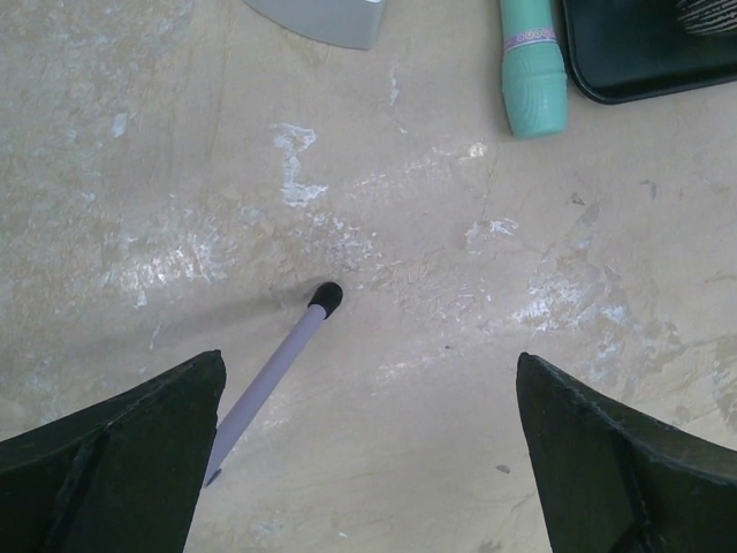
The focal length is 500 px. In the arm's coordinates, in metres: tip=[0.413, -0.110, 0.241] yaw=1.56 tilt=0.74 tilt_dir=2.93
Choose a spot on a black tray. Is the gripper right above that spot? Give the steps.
Black tray: at (638, 60)
Spot straight below the gripper: (327, 276)
Error right in the image ~ 0.248 m
Error up in the image ~ 0.172 m
Image right, in the arm's axes = (cos(yaw), sin(yaw)) = (cos(1.56), sin(1.56)) = (0.011, 1.000)
Image up, in the arm's axes = (-sin(yaw), cos(yaw)) = (-1.000, 0.011)
Move = error right * image right + error up * image up = 0.248 * (0.011, 1.000) + 0.172 * (-1.000, 0.011) = (-0.169, 0.250) m
Goal = tip + move = (0.413, -0.110) + (-0.169, 0.250) = (0.244, 0.140) m
Length of the move = sqrt((-0.169)**2 + 0.250**2) = 0.302 m
Lined up (within 0.02 m)? 0.302 >= 0.02, so no
